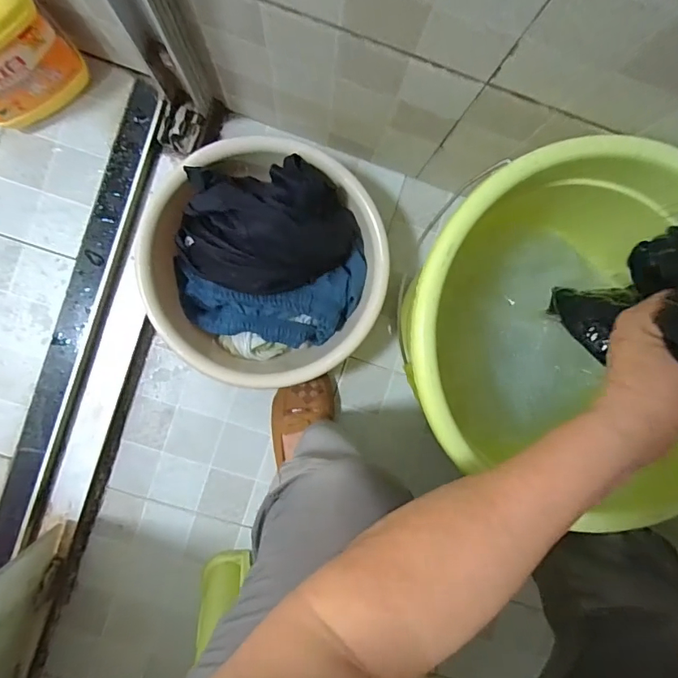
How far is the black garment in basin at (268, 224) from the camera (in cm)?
60.5
